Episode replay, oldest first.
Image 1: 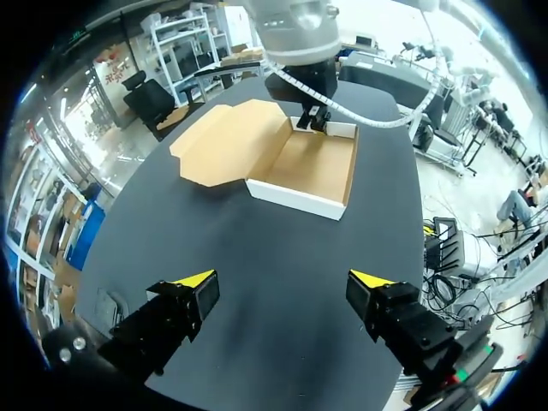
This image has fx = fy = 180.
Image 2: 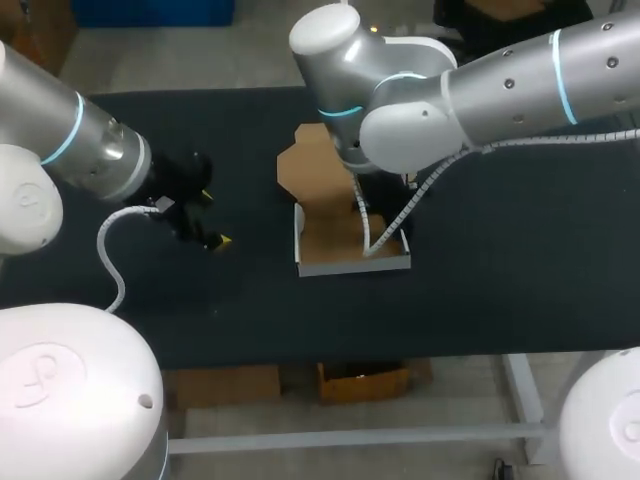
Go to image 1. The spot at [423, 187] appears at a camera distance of 1159 millimeters.
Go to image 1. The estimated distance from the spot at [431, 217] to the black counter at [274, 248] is 1373 millimeters.
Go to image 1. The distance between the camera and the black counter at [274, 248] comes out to 242 millimeters.
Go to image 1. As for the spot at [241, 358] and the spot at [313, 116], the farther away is the spot at [313, 116].
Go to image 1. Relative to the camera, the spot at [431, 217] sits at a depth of 1014 millimeters.
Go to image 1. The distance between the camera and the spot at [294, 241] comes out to 245 millimeters.
